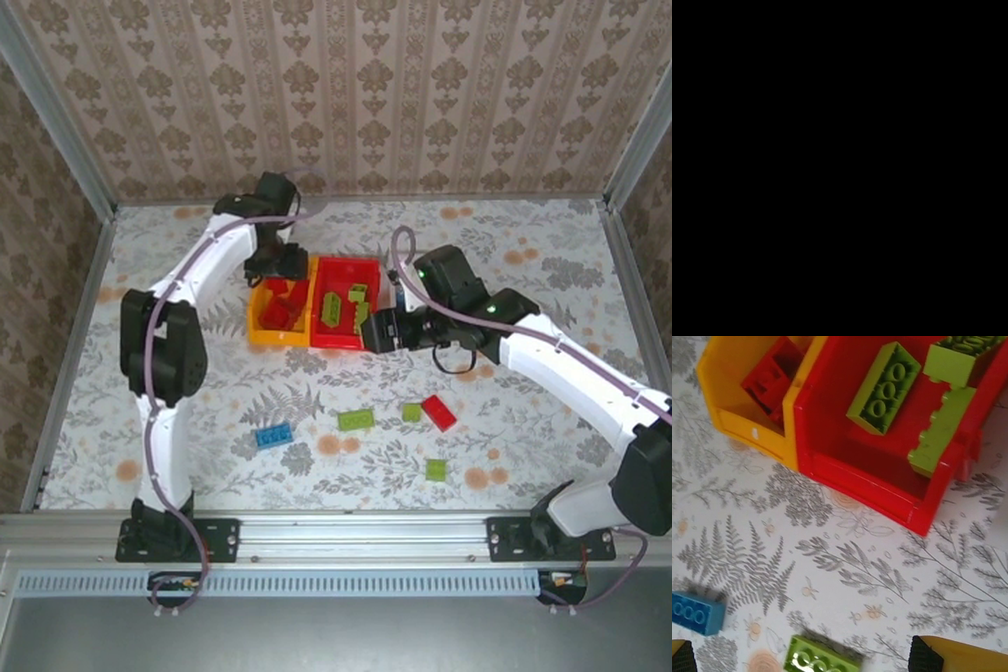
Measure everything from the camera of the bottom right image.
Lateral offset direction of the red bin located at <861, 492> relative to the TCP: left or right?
right
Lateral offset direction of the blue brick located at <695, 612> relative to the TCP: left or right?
left
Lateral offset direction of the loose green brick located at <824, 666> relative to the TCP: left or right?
right
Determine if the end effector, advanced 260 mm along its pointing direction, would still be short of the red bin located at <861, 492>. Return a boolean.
false
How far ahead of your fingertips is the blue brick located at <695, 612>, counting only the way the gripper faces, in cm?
19.0 cm
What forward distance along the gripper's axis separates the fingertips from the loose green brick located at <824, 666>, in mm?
123 mm
